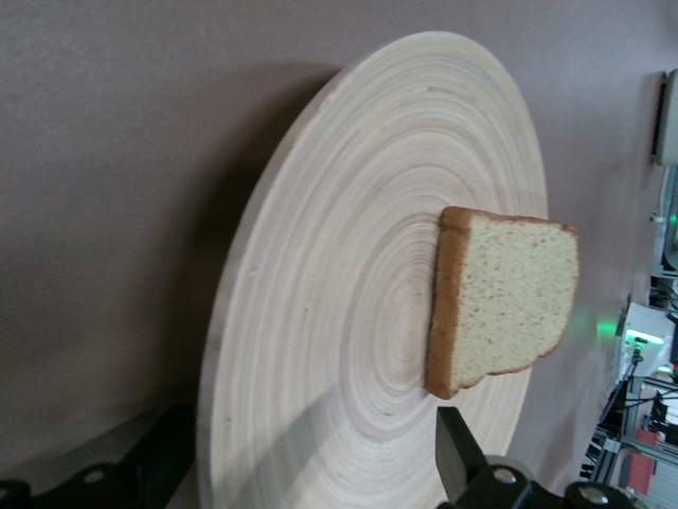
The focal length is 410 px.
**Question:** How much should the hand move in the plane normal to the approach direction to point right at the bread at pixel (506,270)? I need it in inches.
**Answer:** 4.5 inches to the right; 1.8 inches up

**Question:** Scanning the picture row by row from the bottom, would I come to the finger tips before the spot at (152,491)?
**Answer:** no

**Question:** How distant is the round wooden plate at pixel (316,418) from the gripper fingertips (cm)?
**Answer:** 1.0 centimeters

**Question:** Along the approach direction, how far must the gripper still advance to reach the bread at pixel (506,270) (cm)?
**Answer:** 10.2 centimeters

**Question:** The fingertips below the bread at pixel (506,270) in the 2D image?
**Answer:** yes

